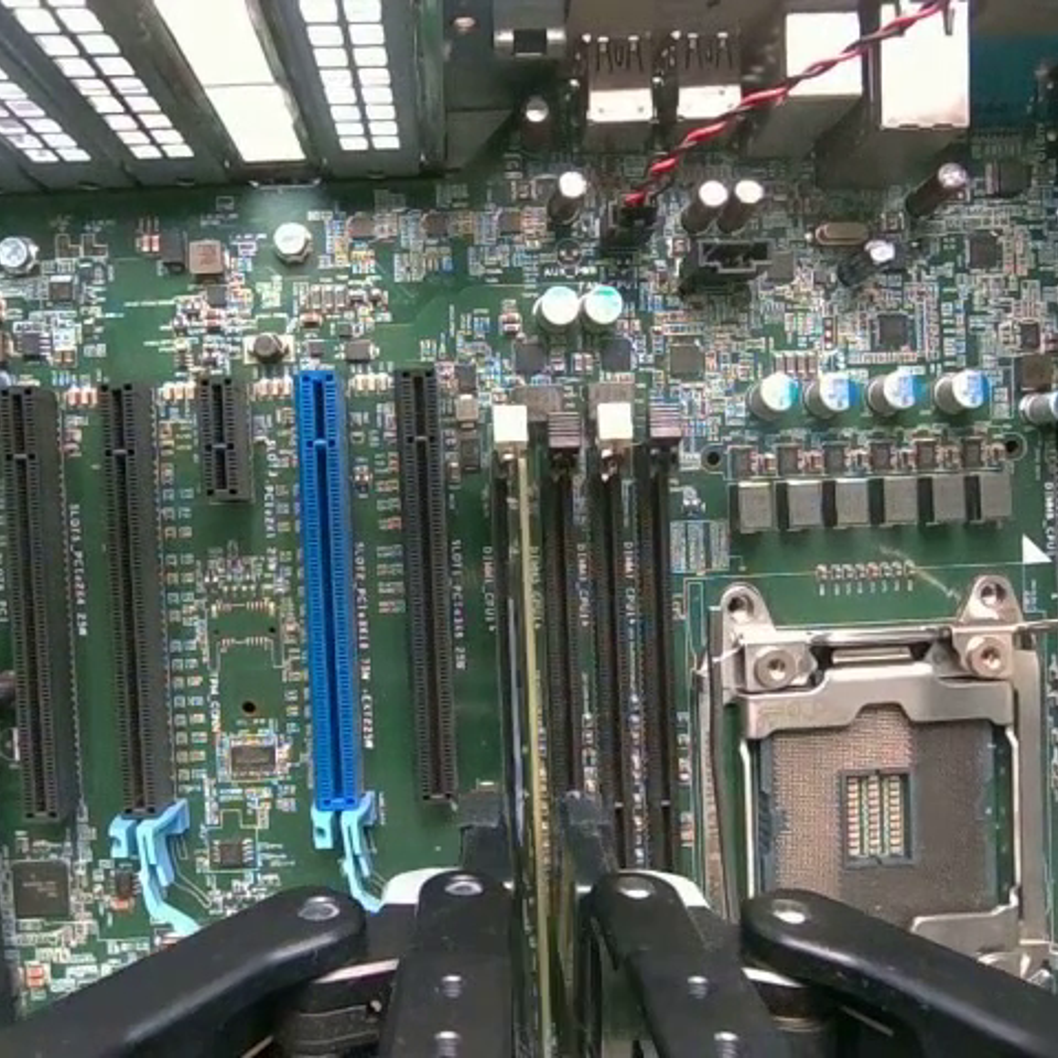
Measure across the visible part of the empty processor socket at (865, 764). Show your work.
Actual size ≈ 7.7 cm
Endpoints: (702, 764), (1043, 764)
Size in pixels = 1043 - 702 = 341 px
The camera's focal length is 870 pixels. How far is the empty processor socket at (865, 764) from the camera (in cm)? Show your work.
Depth = focal length × actual size / size in pixels = 870 × 7.7 / 341 = 19.6 cm
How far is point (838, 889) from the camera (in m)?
0.19
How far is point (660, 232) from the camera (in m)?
0.19
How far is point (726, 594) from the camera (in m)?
0.19
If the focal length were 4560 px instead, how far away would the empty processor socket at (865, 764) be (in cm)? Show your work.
Depth = focal length × actual size / size in pixels = 4560 × 7.7 / 341 = 103.0 cm
